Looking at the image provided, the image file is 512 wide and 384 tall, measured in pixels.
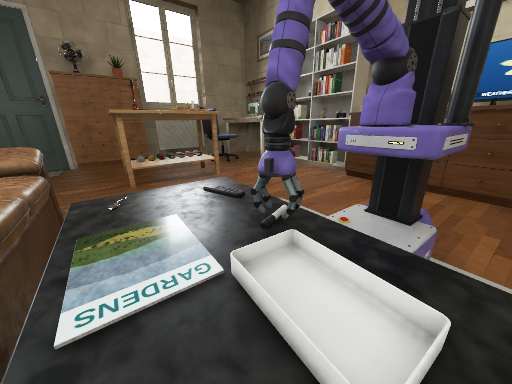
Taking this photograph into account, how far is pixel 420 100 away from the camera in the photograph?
72.5 centimetres

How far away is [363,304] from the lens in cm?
27.7

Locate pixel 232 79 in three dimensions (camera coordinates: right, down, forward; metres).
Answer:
(-0.511, -2.447, 4.496)

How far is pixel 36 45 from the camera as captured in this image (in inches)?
110.19

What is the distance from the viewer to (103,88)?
3.043m

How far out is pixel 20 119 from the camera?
9.499 ft

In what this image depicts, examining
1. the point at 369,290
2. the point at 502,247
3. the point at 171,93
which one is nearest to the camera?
the point at 369,290

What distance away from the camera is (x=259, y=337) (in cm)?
24.0

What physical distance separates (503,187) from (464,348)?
2131 millimetres

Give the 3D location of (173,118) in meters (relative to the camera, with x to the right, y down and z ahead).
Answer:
(-0.933, -0.831, 2.337)

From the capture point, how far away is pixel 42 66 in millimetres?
2876

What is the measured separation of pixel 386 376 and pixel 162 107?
462.6 cm

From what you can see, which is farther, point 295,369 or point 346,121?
point 346,121

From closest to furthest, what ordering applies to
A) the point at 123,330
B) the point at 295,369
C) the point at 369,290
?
the point at 295,369
the point at 123,330
the point at 369,290

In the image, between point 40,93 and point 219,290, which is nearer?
point 219,290

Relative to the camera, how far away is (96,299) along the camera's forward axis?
0.946ft

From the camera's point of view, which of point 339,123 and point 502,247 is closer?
point 502,247

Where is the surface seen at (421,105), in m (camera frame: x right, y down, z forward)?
(0.581, -0.304, 0.725)

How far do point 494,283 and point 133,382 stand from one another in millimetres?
1303

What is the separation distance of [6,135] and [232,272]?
14.227 ft

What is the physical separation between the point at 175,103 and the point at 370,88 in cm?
420.8

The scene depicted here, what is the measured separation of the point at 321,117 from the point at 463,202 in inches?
82.33

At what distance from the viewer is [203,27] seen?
12.852 ft
